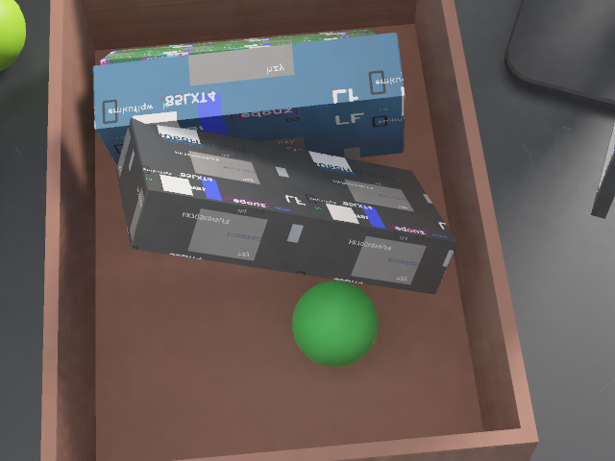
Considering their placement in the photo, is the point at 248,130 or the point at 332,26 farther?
the point at 332,26

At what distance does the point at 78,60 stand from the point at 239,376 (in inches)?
9.62

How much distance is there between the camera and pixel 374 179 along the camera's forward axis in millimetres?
705

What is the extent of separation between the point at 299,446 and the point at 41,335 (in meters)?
0.19

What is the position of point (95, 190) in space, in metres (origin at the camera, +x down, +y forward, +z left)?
(-0.028, 0.820, 0.150)

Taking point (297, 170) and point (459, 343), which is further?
point (459, 343)

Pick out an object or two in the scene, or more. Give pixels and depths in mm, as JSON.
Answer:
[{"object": "box", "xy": [280, 208], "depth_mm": 629}]

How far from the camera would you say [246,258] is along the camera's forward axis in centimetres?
63.6

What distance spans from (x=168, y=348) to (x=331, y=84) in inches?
8.40

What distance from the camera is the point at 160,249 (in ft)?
2.04

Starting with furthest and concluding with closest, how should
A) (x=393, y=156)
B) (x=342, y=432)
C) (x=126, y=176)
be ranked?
(x=393, y=156), (x=342, y=432), (x=126, y=176)

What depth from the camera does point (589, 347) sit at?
75.9cm

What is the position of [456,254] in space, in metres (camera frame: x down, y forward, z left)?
(0.016, 0.775, -0.100)

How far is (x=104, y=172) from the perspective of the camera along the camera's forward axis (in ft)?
2.71

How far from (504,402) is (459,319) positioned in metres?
0.12

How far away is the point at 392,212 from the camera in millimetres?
671

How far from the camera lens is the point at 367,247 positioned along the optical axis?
651mm

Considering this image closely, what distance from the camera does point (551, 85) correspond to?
0.85m
